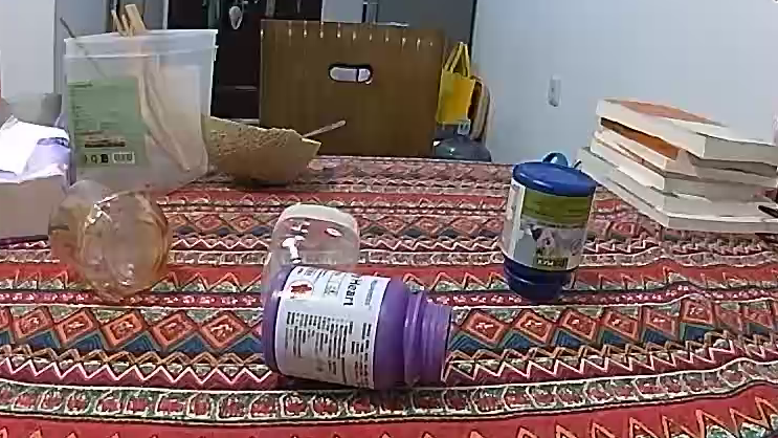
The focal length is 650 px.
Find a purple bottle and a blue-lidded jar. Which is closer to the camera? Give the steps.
Purple bottle: at (351, 328), depth ~ 32.8 cm
Blue-lidded jar: at (549, 211), depth ~ 45.1 cm
Depths: 32.8 < 45.1
Closer to the camera: purple bottle
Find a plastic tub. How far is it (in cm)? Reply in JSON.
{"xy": [135, 92], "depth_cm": 60.1}
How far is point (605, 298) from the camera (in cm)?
51.3
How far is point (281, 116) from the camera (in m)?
1.26
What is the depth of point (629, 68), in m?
1.62
